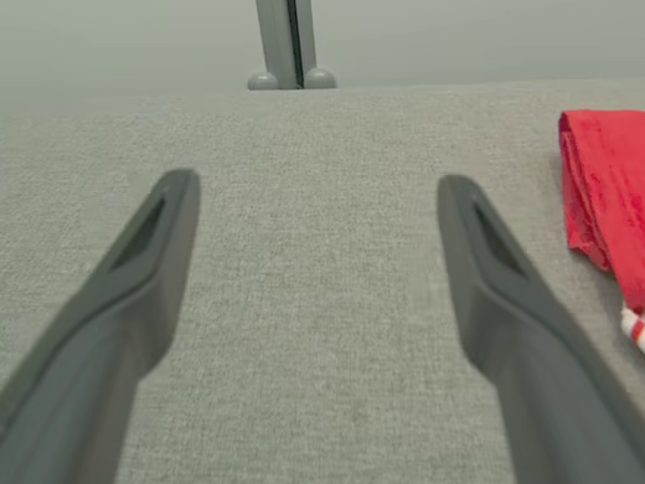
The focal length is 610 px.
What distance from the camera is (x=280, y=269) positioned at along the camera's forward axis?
278mm

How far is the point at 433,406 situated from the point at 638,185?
0.445ft

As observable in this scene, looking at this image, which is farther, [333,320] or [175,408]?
[333,320]

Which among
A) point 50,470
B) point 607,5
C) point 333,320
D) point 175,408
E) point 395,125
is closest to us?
point 50,470

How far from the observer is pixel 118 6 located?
685mm

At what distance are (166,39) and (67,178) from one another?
40.9 centimetres

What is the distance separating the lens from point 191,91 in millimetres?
745

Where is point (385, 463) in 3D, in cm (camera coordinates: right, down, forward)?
(2.0, 7.1, 21.0)

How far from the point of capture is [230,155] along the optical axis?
0.36 meters

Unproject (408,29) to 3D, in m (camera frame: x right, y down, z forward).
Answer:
(0.098, -0.246, 0.673)

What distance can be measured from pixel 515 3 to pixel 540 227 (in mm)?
447

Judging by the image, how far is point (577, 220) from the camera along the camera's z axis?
0.924ft

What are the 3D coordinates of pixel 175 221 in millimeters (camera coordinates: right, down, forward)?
(-22, -3, 92)

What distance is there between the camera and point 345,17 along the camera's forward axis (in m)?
0.67

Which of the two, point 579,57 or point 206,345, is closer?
point 206,345

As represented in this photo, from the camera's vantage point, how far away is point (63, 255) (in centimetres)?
29.9

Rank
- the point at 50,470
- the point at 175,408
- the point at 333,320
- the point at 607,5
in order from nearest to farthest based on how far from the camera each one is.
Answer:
the point at 50,470 < the point at 175,408 < the point at 333,320 < the point at 607,5

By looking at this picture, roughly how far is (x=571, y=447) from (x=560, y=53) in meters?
0.69

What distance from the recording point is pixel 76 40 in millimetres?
719

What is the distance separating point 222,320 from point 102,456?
19.1 cm

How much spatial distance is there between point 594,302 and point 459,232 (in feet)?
0.60

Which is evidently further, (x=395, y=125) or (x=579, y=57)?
(x=579, y=57)

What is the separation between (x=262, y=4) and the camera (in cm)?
67.1
